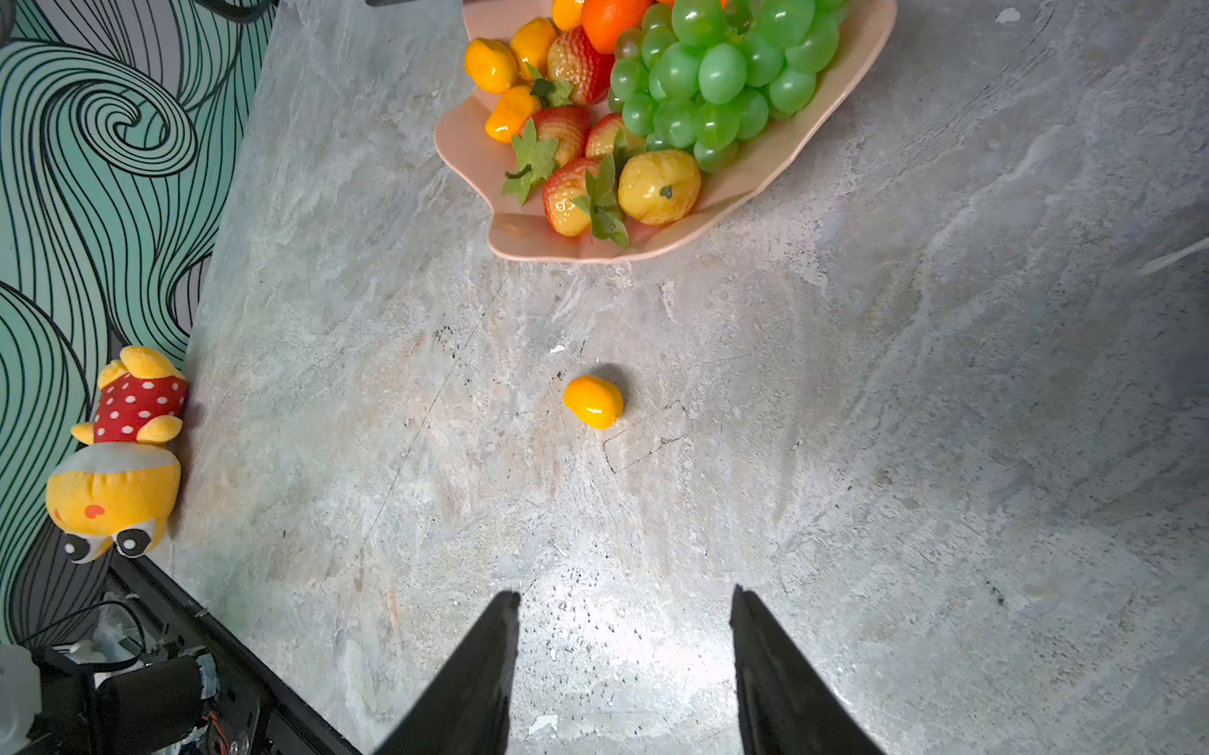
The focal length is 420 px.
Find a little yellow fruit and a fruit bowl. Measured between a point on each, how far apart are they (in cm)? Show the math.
Little yellow fruit: at (589, 397), depth ≈ 23.8 cm
Fruit bowl: at (522, 237), depth ≈ 23.0 cm
Gap in the image plane ≈ 8.9 cm
Depth gap = 23.8 - 23.0 = 0.8 cm
Distance = √(gap in the image plane² + depth gap²) = √(8.9² + 0.8²) = 8.9 cm
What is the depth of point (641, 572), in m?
0.23
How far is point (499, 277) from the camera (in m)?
0.32
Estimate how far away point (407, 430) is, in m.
0.33
